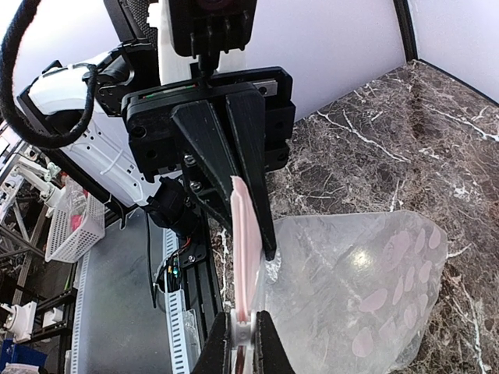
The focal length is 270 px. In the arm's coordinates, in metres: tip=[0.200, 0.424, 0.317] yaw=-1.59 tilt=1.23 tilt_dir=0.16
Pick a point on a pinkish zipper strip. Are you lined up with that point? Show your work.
Pinkish zipper strip: at (246, 249)
Where the gripper would land if lowered straight down: (243, 323)
Gap right in the image ≈ 0.009 m
Gap up in the image ≈ 0.024 m
Image right, in the arm's axes = (cos(yaw), sin(yaw)) = (cos(-1.59), sin(-1.59)) = (-0.019, -1.000)
Image up, in the arm's axes = (-sin(yaw), cos(yaw)) = (1.000, -0.019)
Move = gap right × image right + gap up × image up = 0.009 × (-0.019, -1.000) + 0.024 × (1.000, -0.019) = (0.024, -0.009) m
Goal = tip + move = (0.200, 0.424) + (0.024, -0.009) = (0.224, 0.415) m
Length of the move = √(0.024² + (-0.009)²) = 0.026 m
Lined up (within 0.02 m)? 0.026 ≥ 0.02, so no
